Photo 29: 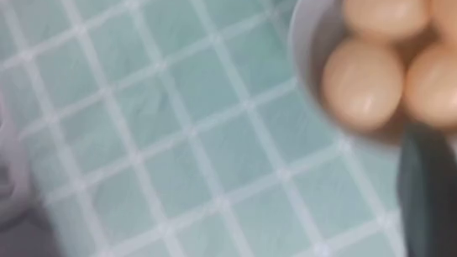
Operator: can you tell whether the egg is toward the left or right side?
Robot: Right
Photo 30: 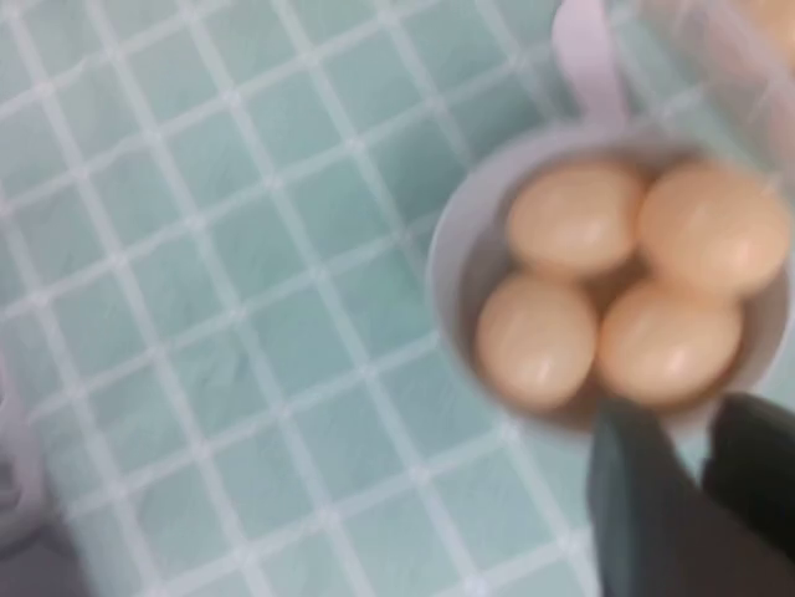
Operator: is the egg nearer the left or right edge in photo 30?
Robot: Right
